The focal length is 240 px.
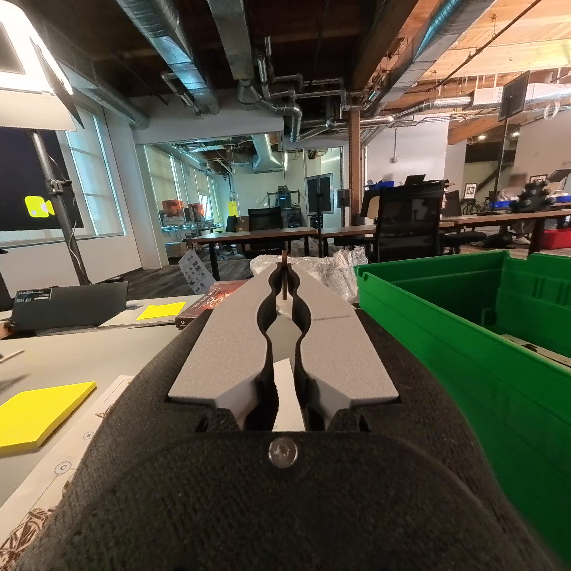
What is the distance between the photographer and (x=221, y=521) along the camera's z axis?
41 millimetres

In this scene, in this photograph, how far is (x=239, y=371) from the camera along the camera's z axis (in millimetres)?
71

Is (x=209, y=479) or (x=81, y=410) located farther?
(x=81, y=410)

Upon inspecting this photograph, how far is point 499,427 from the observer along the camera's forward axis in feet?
0.44

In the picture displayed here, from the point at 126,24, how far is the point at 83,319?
13.762ft

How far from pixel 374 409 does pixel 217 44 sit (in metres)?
4.68

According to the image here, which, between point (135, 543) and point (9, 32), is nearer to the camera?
point (135, 543)

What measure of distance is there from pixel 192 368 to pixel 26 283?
401.0 cm

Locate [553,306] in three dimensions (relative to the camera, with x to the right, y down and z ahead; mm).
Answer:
(297, 23, 266)

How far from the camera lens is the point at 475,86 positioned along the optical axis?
4627 millimetres

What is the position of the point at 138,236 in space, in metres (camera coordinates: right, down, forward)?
(-3.060, -1.014, 4.994)

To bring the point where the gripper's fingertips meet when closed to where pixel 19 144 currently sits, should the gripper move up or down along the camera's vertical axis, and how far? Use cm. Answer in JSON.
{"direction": "up", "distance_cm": 89.0}

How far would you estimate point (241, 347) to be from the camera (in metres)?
0.08

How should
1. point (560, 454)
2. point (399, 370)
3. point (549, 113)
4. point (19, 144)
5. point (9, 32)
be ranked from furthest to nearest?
1. point (549, 113)
2. point (19, 144)
3. point (9, 32)
4. point (560, 454)
5. point (399, 370)

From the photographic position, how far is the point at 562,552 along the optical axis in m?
0.11

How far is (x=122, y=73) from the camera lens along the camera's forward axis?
12.131 ft

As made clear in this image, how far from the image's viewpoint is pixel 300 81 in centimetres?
400.6

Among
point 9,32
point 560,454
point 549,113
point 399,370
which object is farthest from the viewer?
point 549,113

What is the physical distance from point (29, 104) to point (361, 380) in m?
0.91

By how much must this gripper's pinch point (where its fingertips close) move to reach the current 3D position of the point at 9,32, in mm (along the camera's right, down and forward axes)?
(-418, -370, 210)

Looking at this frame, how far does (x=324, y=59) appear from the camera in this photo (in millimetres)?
3903

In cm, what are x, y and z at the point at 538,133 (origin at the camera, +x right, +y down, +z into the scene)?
(507.9, -306.4, 481.7)

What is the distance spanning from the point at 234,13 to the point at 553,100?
6188 mm

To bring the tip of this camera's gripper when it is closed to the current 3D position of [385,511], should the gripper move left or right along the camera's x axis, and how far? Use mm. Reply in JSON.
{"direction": "right", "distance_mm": 18}

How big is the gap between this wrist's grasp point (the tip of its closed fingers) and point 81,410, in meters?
0.26

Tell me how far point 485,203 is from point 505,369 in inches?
244.24

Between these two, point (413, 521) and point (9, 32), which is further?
point (9, 32)
